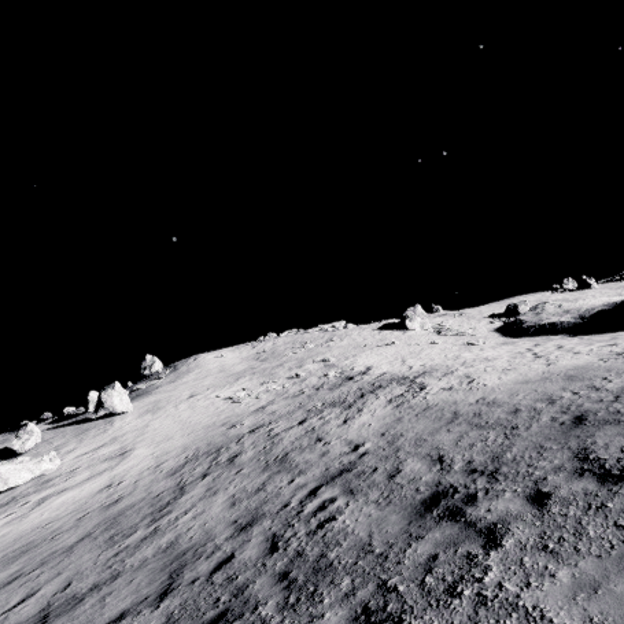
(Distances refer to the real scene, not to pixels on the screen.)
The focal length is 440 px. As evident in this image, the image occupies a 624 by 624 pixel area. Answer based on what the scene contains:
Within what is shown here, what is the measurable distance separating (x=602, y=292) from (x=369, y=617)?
76.8 metres

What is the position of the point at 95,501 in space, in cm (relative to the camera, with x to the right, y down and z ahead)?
(-848, 755, 1685)

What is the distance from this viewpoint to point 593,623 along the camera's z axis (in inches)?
131

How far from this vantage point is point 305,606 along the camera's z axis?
5363mm

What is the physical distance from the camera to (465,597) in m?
4.32

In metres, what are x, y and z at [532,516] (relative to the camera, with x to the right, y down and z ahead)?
(3.01, 2.81, 5.56)

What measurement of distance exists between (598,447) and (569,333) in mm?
36965

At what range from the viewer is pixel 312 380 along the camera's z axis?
33765 millimetres

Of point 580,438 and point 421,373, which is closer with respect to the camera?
point 580,438

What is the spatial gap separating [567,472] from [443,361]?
23057mm

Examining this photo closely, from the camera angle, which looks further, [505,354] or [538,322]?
[538,322]

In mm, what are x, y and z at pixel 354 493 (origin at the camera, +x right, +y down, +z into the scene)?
(958, 4102, 9360)

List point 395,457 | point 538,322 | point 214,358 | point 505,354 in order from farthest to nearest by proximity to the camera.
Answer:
point 214,358 > point 538,322 > point 505,354 > point 395,457

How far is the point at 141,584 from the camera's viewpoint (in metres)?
8.45

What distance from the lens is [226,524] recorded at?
10.4 m

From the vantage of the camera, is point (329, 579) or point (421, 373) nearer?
point (329, 579)

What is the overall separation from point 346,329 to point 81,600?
170 feet

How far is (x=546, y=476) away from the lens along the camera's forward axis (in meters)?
6.71

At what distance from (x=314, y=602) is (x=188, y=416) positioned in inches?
1014

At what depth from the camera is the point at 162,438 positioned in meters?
25.2

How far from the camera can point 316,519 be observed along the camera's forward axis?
8.61 meters

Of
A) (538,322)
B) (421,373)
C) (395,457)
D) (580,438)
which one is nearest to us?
(580,438)

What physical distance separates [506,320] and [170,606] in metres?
53.3
